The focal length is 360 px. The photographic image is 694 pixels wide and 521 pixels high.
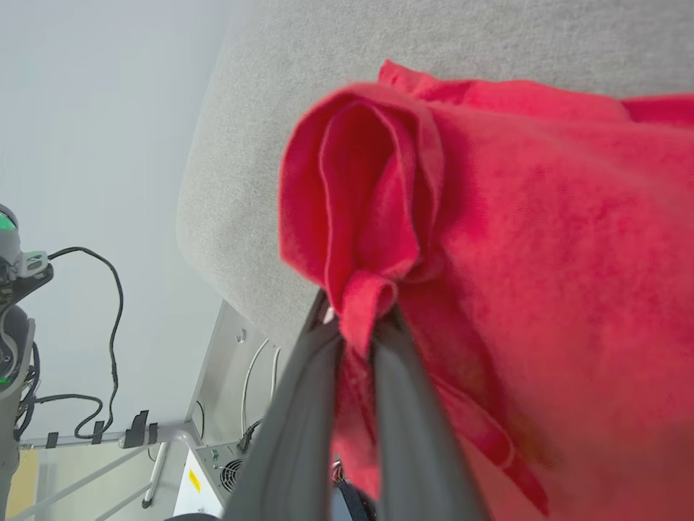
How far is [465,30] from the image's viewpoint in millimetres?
186

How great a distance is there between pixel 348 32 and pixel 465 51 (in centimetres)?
11.9

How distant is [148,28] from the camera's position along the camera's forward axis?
2.295ft

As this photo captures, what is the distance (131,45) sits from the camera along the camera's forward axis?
2.294 ft

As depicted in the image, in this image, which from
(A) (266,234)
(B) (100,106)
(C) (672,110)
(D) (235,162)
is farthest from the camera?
(B) (100,106)

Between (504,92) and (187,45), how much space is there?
0.823 metres

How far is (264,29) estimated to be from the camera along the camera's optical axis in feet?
1.283

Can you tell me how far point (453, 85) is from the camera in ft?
0.538

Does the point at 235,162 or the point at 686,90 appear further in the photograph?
the point at 235,162

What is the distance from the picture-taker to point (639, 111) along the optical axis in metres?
0.119

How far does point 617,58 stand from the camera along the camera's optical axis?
0.131m

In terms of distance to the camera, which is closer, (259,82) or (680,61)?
(680,61)

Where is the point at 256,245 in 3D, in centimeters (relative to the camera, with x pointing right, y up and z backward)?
(-8.2, 1.4, -32.2)

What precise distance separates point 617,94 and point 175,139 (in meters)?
0.806

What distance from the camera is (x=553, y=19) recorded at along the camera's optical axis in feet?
0.497

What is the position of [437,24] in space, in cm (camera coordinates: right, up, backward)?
(5.2, 13.6, -20.1)

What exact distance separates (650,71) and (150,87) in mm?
865
